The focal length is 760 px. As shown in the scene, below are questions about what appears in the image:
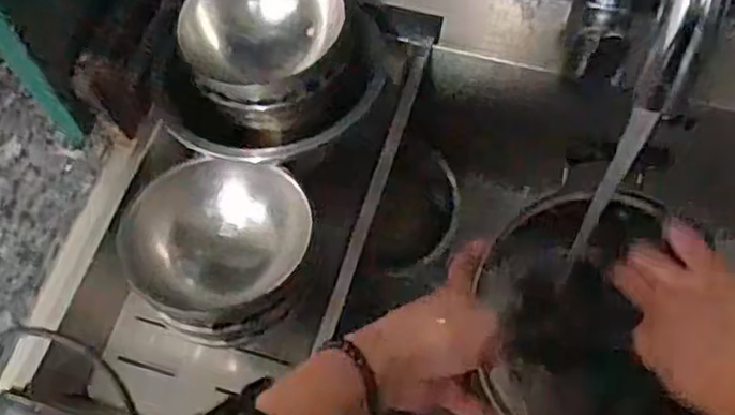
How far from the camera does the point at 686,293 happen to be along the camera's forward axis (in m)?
0.44

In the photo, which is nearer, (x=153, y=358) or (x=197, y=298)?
(x=197, y=298)

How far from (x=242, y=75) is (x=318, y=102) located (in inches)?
2.61

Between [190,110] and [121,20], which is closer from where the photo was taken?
[121,20]

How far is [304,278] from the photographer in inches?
21.47

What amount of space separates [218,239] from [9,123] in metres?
0.21

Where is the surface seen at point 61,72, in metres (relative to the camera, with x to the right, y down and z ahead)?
(-0.202, -0.089, 0.505)

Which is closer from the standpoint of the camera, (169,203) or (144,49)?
(169,203)

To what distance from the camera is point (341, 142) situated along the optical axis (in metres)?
0.56

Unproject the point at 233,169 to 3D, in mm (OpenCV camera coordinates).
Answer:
(-93, -26, 524)

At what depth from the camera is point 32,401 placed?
51.4cm

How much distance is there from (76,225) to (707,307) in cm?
43.1

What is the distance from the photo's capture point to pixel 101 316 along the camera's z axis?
22.37 inches

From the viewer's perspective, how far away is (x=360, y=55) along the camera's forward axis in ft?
1.86

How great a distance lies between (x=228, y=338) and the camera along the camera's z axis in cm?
49.8

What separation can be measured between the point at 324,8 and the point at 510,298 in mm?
252

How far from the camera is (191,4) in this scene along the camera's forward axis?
1.813 feet

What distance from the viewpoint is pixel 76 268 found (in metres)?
0.55

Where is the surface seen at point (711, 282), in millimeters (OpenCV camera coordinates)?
(198, 43, 434)

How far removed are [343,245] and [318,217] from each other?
0.089ft

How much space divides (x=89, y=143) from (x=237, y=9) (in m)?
0.15
